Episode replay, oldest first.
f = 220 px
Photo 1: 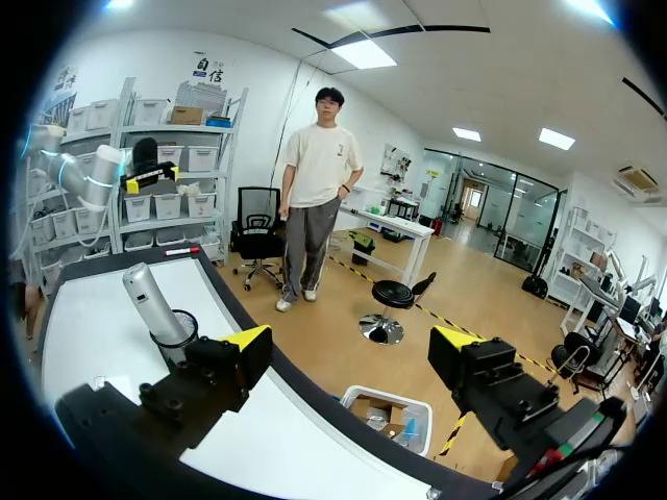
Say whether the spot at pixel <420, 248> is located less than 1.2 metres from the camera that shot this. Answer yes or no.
no

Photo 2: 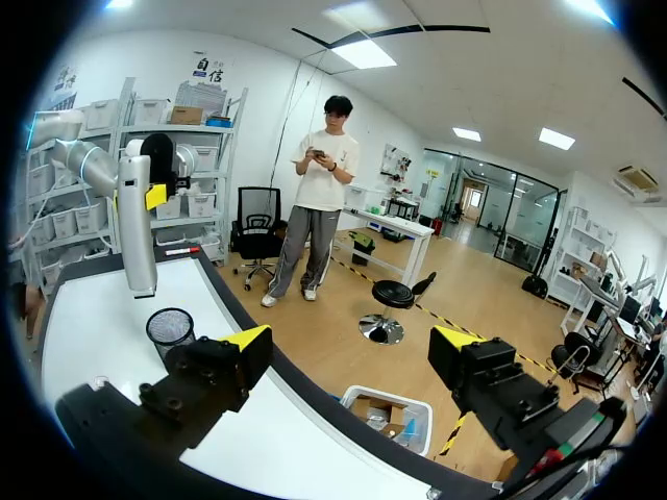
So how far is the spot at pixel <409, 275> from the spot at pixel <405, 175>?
about 3.75 metres

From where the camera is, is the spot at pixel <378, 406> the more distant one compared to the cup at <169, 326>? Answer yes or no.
yes

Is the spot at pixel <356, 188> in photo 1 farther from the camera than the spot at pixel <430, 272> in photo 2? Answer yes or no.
no

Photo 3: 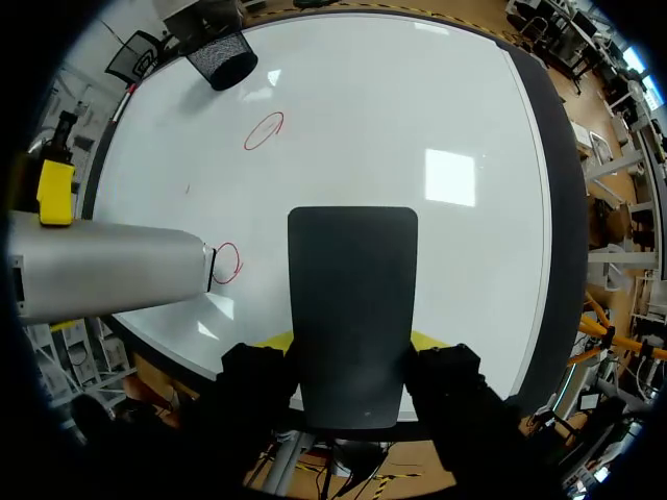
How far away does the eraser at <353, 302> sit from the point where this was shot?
about 0.09 metres

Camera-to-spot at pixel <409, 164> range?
about 0.20 metres

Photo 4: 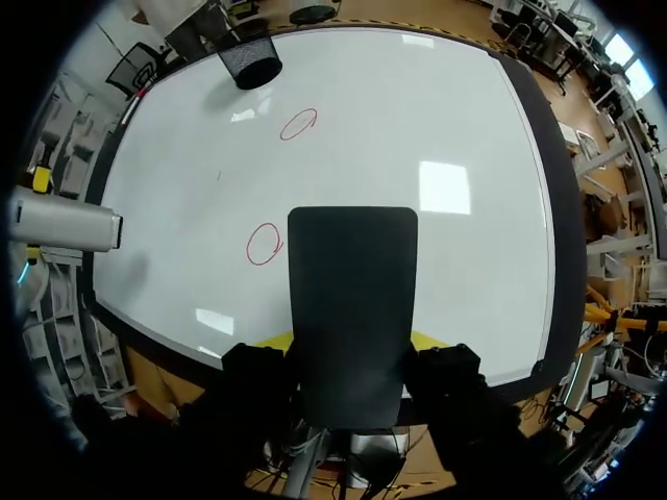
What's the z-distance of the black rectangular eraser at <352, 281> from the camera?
about 0.08 metres

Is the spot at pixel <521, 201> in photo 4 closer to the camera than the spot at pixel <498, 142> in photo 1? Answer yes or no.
yes

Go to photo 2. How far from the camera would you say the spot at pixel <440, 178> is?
about 5.37 metres

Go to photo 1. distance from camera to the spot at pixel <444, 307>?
about 2.18 metres

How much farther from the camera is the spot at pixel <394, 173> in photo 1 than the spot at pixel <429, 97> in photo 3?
4.40 metres

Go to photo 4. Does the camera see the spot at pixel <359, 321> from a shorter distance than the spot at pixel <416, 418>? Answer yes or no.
yes

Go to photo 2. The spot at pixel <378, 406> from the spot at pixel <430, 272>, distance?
about 2.59 metres

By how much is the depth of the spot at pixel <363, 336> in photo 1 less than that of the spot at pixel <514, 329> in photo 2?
0.28 metres

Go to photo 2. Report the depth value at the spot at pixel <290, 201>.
about 2.82 metres

